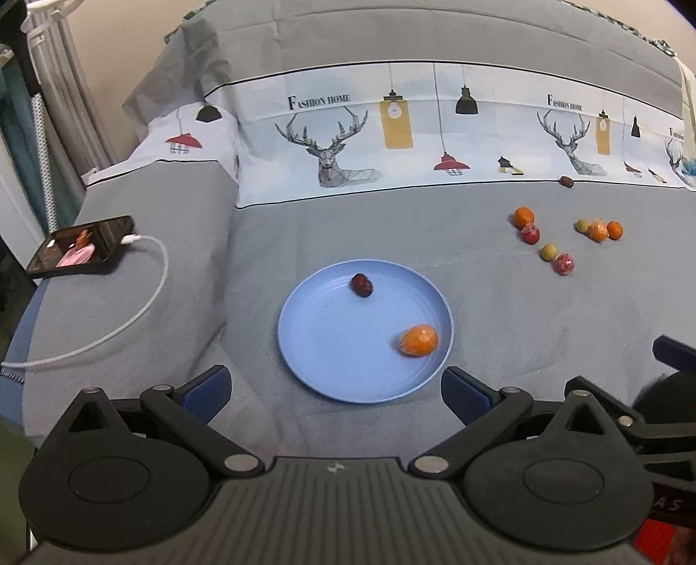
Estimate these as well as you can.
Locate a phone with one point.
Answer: x=81, y=252
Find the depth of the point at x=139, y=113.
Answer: The depth is 59.5 centimeters.
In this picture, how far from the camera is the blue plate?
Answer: I'd estimate 36.3 centimeters.
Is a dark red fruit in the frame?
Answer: yes
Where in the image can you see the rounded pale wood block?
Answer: No rounded pale wood block in view, so I can't say.
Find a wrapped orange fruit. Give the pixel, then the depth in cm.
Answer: x=419, y=340, 33.4 centimeters
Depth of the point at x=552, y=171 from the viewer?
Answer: It's 58.6 centimeters away.
